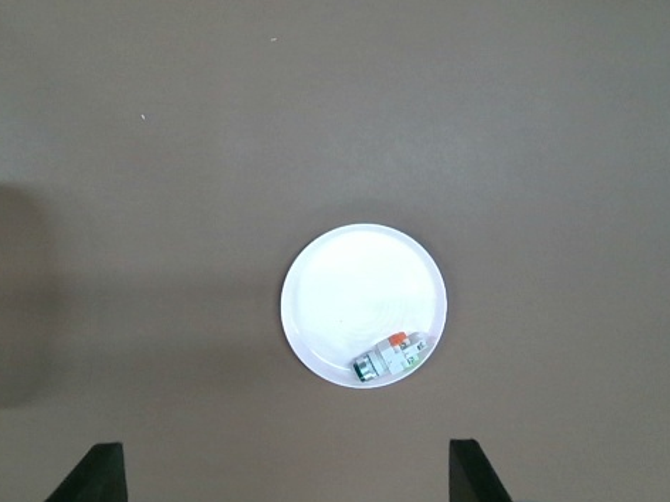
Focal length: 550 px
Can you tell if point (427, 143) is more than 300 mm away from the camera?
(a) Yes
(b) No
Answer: (a) Yes
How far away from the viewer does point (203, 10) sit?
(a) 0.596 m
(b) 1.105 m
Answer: (a) 0.596 m
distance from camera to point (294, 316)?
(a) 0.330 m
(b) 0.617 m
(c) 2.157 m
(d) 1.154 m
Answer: (b) 0.617 m
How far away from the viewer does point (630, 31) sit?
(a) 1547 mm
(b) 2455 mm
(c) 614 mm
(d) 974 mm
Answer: (c) 614 mm
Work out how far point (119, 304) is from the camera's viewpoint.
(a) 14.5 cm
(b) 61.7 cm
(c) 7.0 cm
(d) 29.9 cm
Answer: (b) 61.7 cm
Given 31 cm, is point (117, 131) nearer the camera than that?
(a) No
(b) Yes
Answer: (a) No
